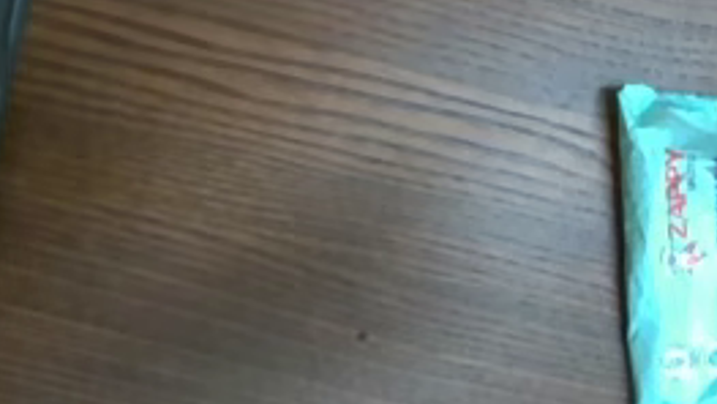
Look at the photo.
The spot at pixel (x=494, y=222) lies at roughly 32 cm from the camera.
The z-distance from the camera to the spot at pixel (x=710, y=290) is 30 cm.
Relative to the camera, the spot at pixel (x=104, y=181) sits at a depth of 32 cm.
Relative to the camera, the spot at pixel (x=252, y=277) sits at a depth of 32 cm.
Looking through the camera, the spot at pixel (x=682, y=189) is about 29 cm away.
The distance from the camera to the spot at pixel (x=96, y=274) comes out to 33 cm.
